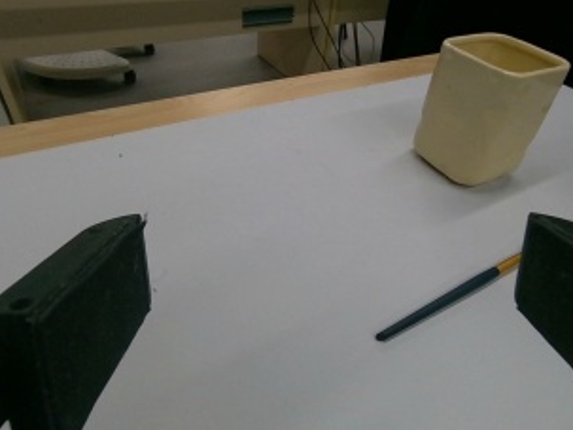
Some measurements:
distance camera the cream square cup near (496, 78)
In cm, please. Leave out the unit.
30.3

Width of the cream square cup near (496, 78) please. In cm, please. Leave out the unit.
9.8

